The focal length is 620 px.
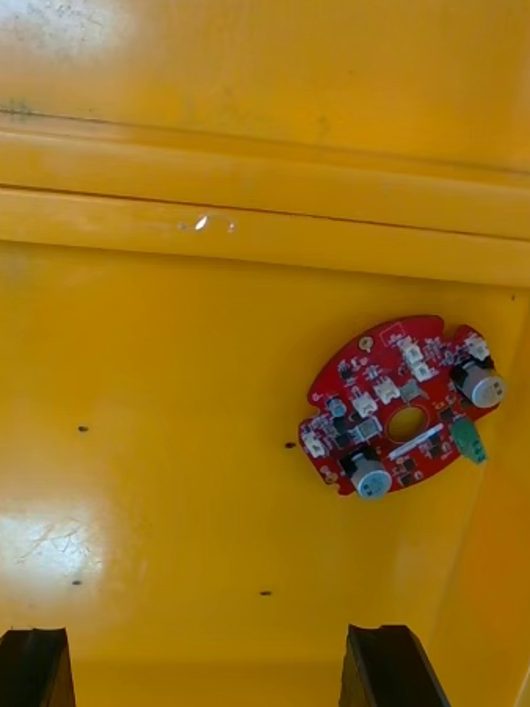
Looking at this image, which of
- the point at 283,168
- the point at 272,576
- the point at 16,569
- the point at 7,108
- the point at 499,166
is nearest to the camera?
the point at 283,168

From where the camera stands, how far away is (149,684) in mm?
327

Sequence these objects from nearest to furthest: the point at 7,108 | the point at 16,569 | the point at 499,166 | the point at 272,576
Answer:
the point at 7,108 → the point at 499,166 → the point at 16,569 → the point at 272,576

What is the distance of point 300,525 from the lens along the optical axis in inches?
12.01

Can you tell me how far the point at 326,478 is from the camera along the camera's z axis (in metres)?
0.288

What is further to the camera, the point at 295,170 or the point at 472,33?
the point at 472,33

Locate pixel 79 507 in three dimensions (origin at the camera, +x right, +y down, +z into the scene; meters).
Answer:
(-0.087, 0.072, 0.282)

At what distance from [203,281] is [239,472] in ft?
0.306

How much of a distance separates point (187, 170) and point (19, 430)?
0.150m

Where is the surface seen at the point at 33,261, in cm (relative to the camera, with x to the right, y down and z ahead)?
(-9.3, -3.7, 24.0)

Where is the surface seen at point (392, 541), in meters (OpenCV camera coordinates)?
(0.064, 0.096, 0.318)

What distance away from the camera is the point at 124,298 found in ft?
0.826

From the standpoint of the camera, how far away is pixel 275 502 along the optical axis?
0.978 ft

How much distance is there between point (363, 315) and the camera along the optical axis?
272mm

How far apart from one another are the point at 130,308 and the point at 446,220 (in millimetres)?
128

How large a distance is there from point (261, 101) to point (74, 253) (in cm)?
9.4

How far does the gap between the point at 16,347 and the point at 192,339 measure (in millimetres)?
74

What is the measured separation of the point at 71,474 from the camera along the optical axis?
0.275 m

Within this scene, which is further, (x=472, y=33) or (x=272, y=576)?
(x=272, y=576)

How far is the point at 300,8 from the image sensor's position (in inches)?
8.94

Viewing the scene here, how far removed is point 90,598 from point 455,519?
188mm

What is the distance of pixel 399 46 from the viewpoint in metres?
0.237

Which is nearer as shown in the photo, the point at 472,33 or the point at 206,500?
the point at 472,33
